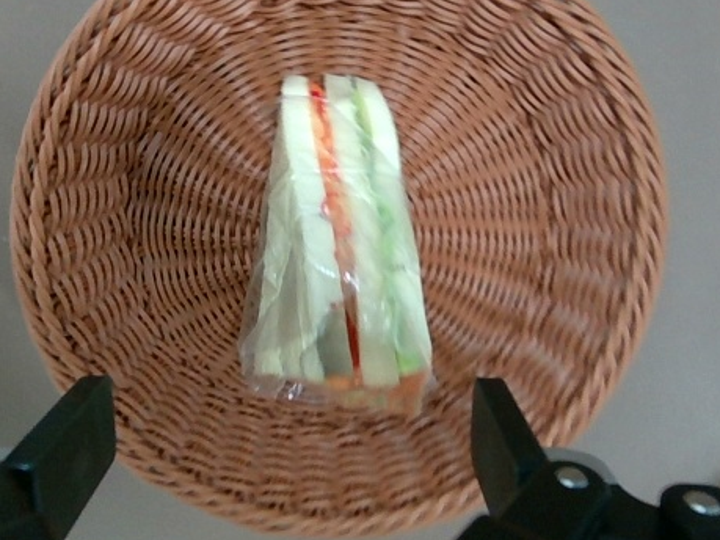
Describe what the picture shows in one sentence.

A sandwich in clear plastic wrap lies in a round wicker basket on a grey surface, with two black gripper fingers at the bottom edge.

Per the end effector's camera, does it need to go up or down to point at the basket at (151, 121)?

up

Report the distance the basket at (151, 121) lies ahead of the fingertips along the gripper's heading.

153 mm

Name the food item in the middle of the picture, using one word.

Sandwich

Tell me if the basket at (151, 121) is further right than the fingers. Return a boolean.

false

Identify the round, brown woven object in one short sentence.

It is a wicker basket.

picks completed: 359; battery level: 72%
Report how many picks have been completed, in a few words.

359 picks

